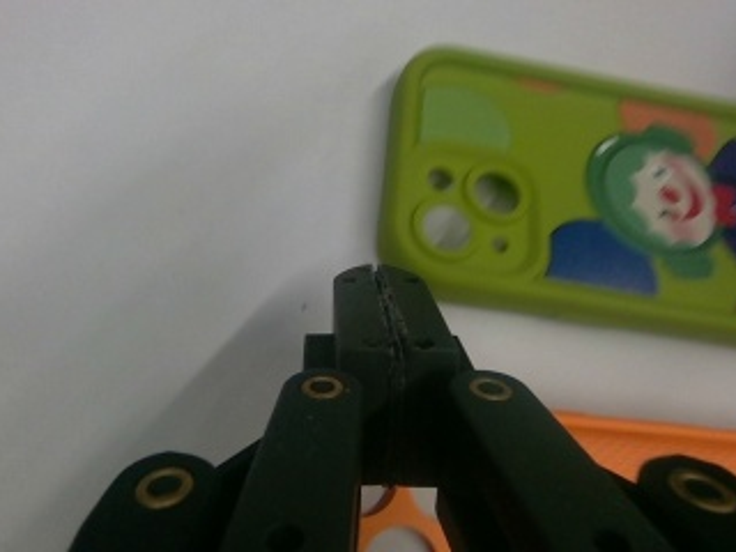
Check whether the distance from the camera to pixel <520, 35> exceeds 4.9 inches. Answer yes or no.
Yes
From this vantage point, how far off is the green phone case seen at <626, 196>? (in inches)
5.5 inches from the camera.
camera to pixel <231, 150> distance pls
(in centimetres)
Roughly 13.6 centimetres from the viewpoint.
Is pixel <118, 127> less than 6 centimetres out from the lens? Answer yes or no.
No
